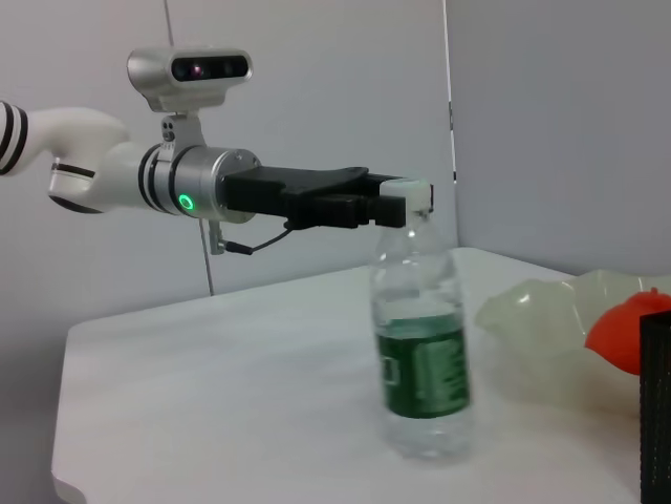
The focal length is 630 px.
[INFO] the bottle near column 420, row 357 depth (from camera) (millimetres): 412
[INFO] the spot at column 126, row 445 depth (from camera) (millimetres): 489
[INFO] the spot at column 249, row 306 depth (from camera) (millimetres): 828
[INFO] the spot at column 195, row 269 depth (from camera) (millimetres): 897
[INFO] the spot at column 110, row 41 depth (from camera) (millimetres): 808
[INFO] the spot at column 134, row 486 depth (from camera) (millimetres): 431
